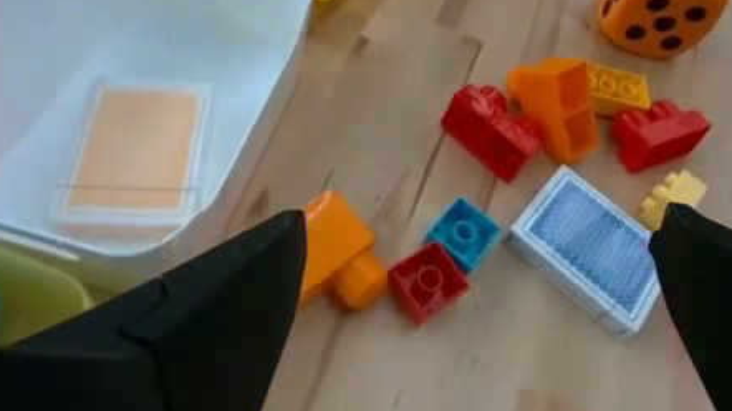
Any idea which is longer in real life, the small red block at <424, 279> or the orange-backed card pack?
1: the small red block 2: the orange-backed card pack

2: the orange-backed card pack

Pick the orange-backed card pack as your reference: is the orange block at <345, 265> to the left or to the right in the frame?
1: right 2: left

1: right

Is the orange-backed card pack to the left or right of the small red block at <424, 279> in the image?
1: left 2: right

1: left

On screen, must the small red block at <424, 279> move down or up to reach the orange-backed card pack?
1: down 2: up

2: up

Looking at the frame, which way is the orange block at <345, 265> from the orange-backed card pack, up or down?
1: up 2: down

2: down

